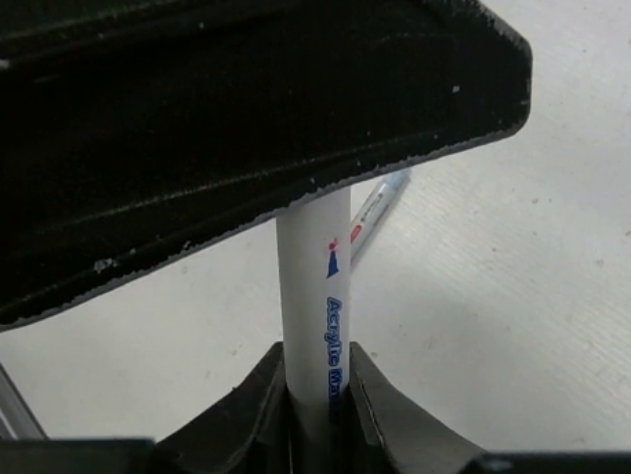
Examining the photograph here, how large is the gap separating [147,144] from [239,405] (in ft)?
0.172

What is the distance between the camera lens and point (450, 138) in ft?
0.238

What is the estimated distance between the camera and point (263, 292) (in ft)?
1.028

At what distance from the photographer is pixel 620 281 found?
24.2 cm

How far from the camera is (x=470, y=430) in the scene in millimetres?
250

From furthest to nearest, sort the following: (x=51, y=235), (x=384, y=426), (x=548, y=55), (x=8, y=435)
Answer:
(x=8, y=435)
(x=548, y=55)
(x=384, y=426)
(x=51, y=235)

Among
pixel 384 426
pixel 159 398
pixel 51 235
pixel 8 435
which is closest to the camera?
pixel 51 235

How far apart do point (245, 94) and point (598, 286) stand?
0.231 meters

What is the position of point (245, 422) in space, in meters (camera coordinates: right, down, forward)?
(-0.012, 0.030, 0.088)

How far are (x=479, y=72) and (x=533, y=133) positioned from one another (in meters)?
0.226

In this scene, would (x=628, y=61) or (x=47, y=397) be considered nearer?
(x=628, y=61)

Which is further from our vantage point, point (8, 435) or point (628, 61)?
point (8, 435)

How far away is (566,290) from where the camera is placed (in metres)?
0.250

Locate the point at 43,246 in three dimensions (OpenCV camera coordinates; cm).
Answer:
(-3.0, 0.1, 6.1)

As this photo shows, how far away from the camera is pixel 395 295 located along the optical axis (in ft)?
0.924

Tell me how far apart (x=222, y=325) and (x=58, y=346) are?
13.1cm

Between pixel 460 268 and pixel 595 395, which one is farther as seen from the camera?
pixel 460 268

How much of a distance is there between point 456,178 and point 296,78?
0.235 metres

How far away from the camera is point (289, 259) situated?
0.321 ft

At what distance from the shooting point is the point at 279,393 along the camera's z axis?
0.360ft

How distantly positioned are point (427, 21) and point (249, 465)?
0.062 m

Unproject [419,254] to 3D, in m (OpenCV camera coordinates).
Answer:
(0.054, 0.010, 0.282)

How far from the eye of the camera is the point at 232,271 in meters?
0.326
